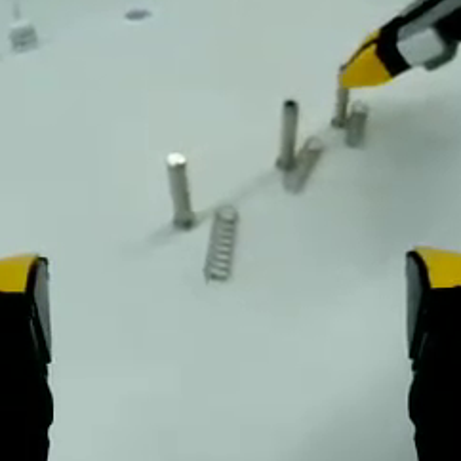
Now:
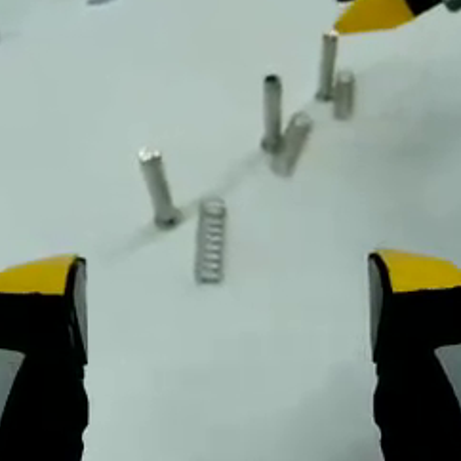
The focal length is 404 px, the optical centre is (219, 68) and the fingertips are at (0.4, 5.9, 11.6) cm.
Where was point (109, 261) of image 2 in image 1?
[125, 256]
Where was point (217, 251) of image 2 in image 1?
[227, 252]
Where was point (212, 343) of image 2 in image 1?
[215, 335]
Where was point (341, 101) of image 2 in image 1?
[352, 130]
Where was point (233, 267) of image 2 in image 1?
[241, 268]
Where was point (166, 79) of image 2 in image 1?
[193, 94]
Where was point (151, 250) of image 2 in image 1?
[166, 248]
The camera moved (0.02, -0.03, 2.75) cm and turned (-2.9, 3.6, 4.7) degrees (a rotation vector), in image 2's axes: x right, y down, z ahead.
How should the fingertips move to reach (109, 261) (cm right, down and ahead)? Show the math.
Same point in image 1: (125, 256)
Lens distortion: too large to triangulate
Depth by eye ≈ 21.3 cm
Right of the camera ≈ -6.5 cm
Down from the camera ≈ 11.4 cm
From the fingertips = (right, down, depth) - fingertips = (-6.5, 11.4, 21.3) - (0.4, 5.9, 11.6) = (-6.9, 5.5, 9.7) cm
If I closed now, would that point be between the fingertips? no
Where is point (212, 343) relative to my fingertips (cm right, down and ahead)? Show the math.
Same point in image 1: (215, 335)
Lens distortion: too large to triangulate
Depth by eye ≈ 16.7 cm
Right of the camera ≈ -0.4 cm
Down from the camera ≈ 13.7 cm
From the fingertips = (right, down, depth) - fingertips = (-0.4, 13.7, 16.7) - (0.4, 5.9, 11.6) = (-0.8, 7.8, 5.1) cm
If I closed now, would that point be between the fingertips? no
